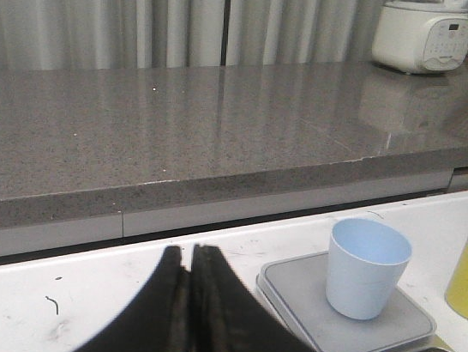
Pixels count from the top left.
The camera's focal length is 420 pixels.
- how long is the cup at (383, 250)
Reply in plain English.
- It comes to about 0.101 m.
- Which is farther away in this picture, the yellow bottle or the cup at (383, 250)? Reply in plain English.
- Probably the yellow bottle.
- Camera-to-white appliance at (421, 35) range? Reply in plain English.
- The white appliance at (421, 35) sits about 1.103 m away.
